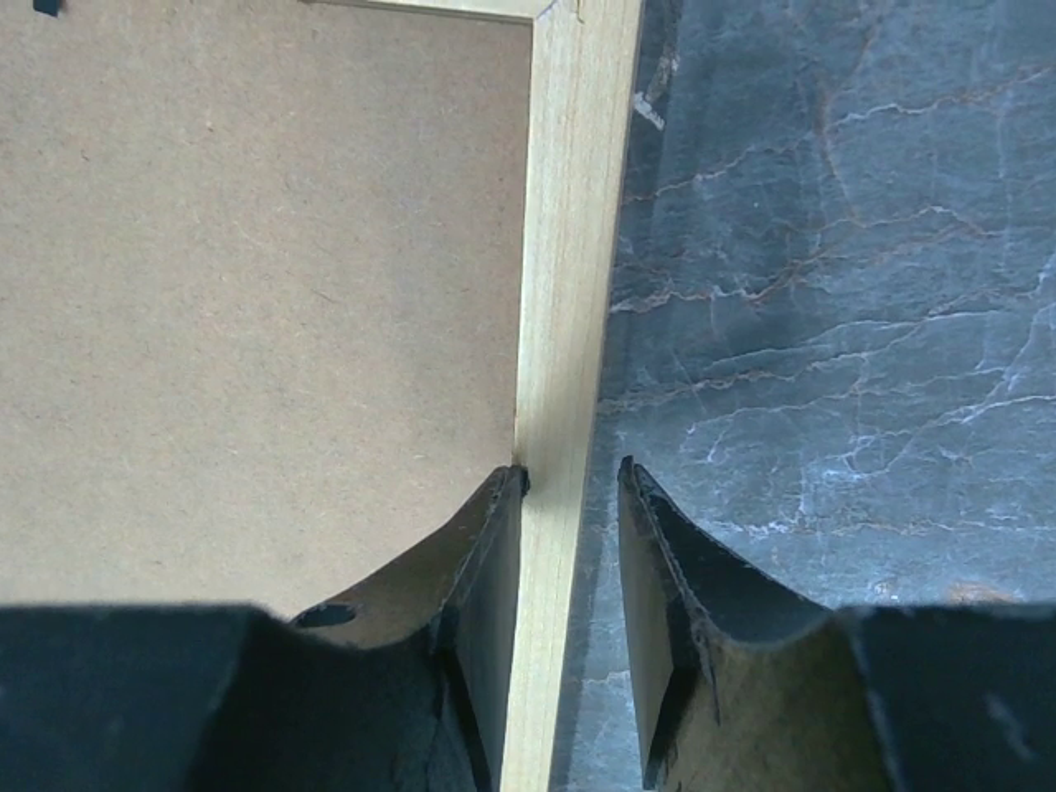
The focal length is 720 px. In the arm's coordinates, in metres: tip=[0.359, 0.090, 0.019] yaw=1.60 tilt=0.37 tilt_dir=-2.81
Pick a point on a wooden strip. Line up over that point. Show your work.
Wooden strip: pixel (563, 403)
Where the gripper would land: (573, 459)
Offset right in the picture: about -0.003 m
Offset up in the picture: about 0.014 m
Picture right, in the arm's axes = (cos(yaw), sin(yaw)) = (cos(1.60), sin(1.60)) = (-0.029, 1.000)
Picture up, in the arm's axes = (-sin(yaw), cos(yaw)) = (-1.000, -0.029)
Move = offset right * picture right + offset up * picture up = -0.003 * (-0.029, 1.000) + 0.014 * (-1.000, -0.029) = (-0.014, -0.003) m
Target = tip + move = (0.359, 0.090) + (-0.014, -0.003) = (0.345, 0.087) m
Length of the move = sqrt((-0.014)^2 + (-0.003)^2) = 0.014 m
Lined up to begin with (within 0.02 m)? 0.014 < 0.02, so yes
